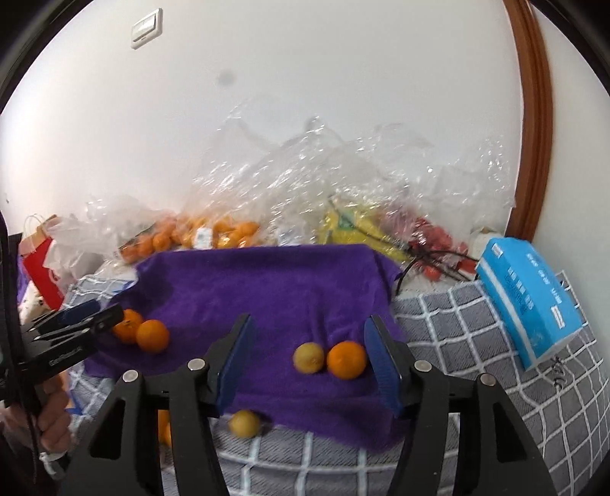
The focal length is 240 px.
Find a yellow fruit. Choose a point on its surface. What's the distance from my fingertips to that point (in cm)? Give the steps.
Where the fingertips would meet: pixel (311, 324), depth ~ 12.9 cm
Yellow fruit: pixel (308, 356), depth ~ 18.8 cm
Forward = object depth - fingertip depth = 18.8 - 12.9 = 5.9 cm
Right of the fingertips ~ -0.2 cm
Down from the fingertips ~ 4.6 cm
Total distance = sqrt(forward**2 + right**2 + down**2) = sqrt(5.9**2 + (-0.2)**2 + 4.6**2) = 7.5 cm
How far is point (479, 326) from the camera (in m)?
0.20
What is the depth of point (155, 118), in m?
0.34
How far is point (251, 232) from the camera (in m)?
0.38
